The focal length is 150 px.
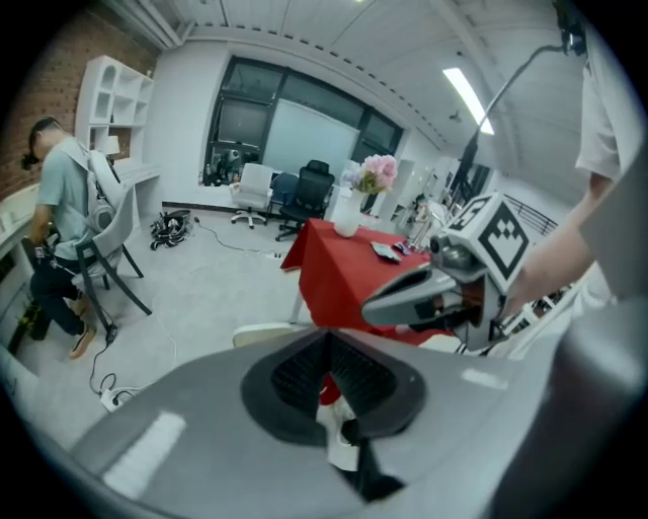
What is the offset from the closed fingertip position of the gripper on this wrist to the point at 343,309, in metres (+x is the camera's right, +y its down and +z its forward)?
(0.039, 0.098, 0.274)

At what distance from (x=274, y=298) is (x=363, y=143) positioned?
3258 millimetres

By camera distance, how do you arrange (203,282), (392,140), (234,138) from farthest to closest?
(392,140) → (234,138) → (203,282)

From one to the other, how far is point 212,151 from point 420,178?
4083 millimetres

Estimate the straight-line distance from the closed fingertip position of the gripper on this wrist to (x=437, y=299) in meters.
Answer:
0.100

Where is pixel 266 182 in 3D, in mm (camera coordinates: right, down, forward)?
(-908, -1063, 2155)

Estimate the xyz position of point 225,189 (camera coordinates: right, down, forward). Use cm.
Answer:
(-162.0, -101.5, 210.7)

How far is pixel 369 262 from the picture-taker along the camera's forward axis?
0.534 m

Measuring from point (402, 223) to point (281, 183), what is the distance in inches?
102.27

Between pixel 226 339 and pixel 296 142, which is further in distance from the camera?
pixel 296 142

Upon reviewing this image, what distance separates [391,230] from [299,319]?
296.1 centimetres

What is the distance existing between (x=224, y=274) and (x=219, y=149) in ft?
7.508

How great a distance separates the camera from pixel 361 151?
2798mm

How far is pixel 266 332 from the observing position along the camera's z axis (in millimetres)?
382

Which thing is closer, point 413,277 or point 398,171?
point 413,277

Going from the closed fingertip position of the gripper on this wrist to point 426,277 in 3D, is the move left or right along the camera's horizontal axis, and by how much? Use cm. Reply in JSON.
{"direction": "right", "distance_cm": 11.4}

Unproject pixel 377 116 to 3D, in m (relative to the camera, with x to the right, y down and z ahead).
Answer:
(1.075, -2.850, 2.485)

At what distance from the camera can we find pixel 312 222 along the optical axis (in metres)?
0.702

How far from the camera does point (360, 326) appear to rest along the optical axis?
0.312 metres

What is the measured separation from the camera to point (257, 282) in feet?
4.241

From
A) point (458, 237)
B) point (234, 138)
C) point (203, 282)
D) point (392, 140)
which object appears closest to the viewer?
point (458, 237)

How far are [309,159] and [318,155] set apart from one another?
198mm

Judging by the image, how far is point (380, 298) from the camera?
167 millimetres

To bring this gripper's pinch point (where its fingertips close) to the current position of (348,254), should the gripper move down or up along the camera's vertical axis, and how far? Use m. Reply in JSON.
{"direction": "up", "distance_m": 0.043}

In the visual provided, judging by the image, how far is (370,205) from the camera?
145.22 inches

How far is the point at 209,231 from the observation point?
1.669 m

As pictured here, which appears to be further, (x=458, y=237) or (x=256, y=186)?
(x=256, y=186)
